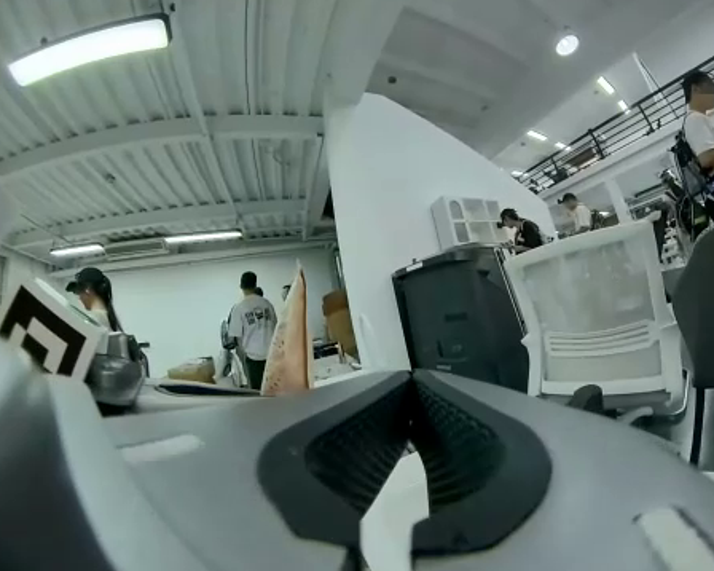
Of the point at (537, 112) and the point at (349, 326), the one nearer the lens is the point at (349, 326).
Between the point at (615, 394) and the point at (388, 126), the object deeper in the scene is the point at (388, 126).
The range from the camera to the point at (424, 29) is 9.3 ft.
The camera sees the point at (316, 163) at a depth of 7.5 ft.
